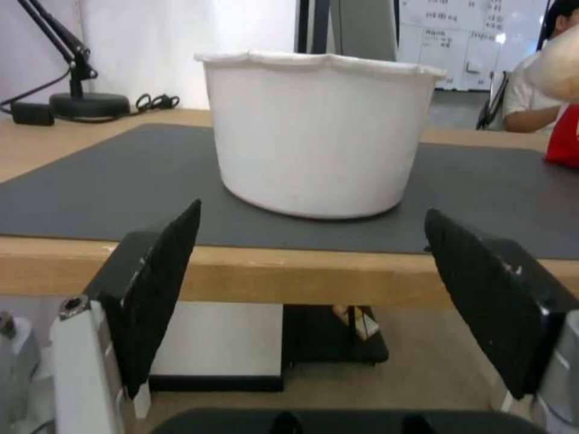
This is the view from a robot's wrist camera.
Input: Is the white bowl seen at column 319, row 129 less than 4 inches out from the lens?
Output: No.
Input: Is the spot at column 443, row 102 less than 95 inches out from the lens?
Output: No.
Input: Is the spot at column 294, row 100 less than 20 inches out from the lens?
Output: Yes.
Input: Is the spot at column 311, row 81 less than 3 inches out from the lens?
Output: No.
Input: Is the spot at column 155, row 197 less than 18 inches out from the lens?
Output: Yes.
Input: Is the spot at column 15, row 47 less than 12 inches out from the lens?
Output: No.
Input: Which sits in front relative to the camera, the spot at column 175, row 232 or the spot at column 195, row 335?
Output: It's the spot at column 175, row 232.
Input: How far would I have to move to get from the white bowl seen at column 319, row 129 to the spot at column 443, row 102 in a straight line? (in inches) Round it.
Output: 132 inches or so.
